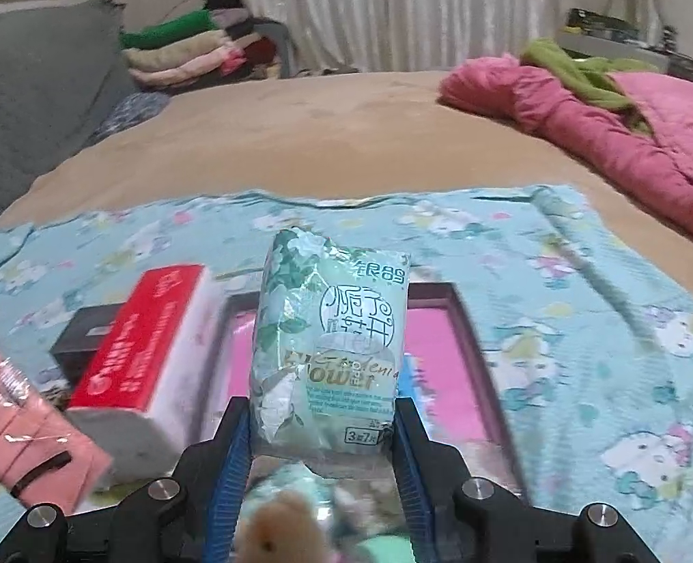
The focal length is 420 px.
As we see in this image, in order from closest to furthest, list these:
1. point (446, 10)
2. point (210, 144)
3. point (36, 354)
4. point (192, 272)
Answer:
point (192, 272)
point (36, 354)
point (210, 144)
point (446, 10)

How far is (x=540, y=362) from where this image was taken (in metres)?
0.344

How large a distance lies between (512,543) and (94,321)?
39.9cm

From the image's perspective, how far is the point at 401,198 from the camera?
63.7 centimetres

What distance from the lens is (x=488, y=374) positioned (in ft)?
1.031

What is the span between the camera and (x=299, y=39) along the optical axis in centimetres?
246.6

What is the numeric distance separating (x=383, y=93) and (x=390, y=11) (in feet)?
5.280

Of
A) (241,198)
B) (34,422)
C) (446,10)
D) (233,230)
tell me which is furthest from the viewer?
(446,10)

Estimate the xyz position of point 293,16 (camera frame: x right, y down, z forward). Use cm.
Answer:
(-32.3, -175.6, 236.9)

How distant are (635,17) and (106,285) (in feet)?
12.797

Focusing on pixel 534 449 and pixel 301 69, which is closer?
pixel 534 449

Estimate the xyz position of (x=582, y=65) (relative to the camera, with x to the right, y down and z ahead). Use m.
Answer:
(0.644, -0.590, 0.907)

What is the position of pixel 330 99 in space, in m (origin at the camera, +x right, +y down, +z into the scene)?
(-0.045, -0.581, 1.255)

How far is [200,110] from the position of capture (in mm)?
1294

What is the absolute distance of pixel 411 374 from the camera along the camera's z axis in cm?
35.3

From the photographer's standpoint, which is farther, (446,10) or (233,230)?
(446,10)

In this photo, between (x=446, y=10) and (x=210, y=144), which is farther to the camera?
(x=446, y=10)

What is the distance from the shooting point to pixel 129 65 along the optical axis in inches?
63.03

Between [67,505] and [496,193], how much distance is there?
0.666 meters

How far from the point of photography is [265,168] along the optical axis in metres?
0.779

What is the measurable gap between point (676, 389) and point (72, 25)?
1.951 m

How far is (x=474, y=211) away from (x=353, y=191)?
196mm

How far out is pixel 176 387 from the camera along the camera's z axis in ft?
0.894
